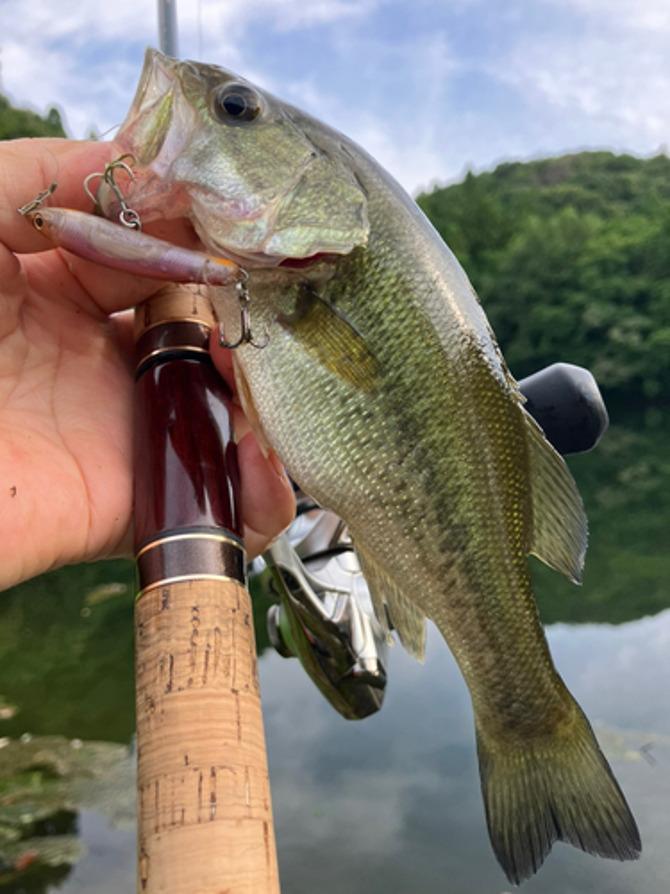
Prompt: Estimate the distance between the camera and the treble hook at (243,319). [inches] No need to be exact.
Response: 9 inches.

